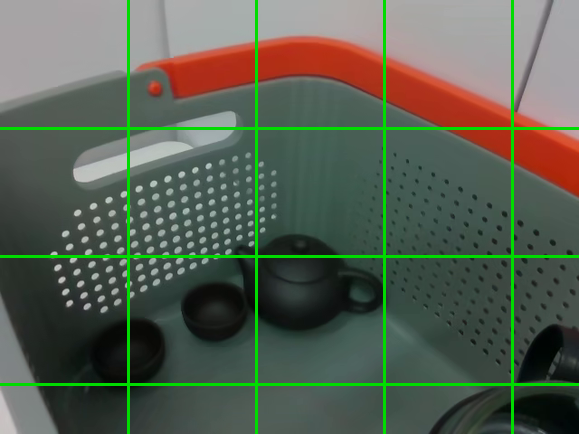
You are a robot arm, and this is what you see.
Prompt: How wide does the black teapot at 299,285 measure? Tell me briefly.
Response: The physical width of the black teapot at 299,285 comes out to 8.6 cm.

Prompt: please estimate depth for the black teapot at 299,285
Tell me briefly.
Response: In camera coordinates, the black teapot at 299,285 has a depth of 40.0 cm.

